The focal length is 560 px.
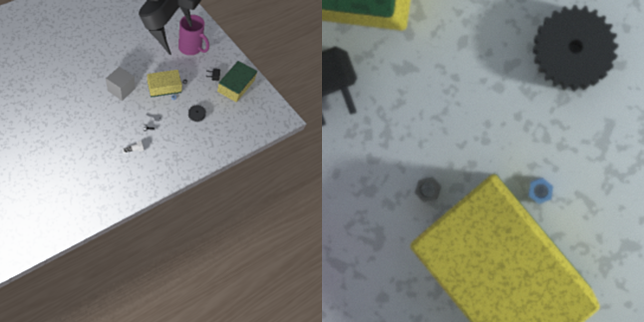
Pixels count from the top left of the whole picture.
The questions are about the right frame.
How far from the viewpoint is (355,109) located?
0.323 meters

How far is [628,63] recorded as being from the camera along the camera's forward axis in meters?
0.320

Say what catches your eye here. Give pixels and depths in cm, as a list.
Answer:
- sponge [506, 275]: 29.3 cm
- gear [580, 35]: 30.6 cm
- nut [546, 197]: 31.9 cm
- plug [322, 78]: 31.5 cm

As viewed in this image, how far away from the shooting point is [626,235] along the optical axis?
1.062 feet

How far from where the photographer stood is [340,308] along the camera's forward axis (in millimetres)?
336
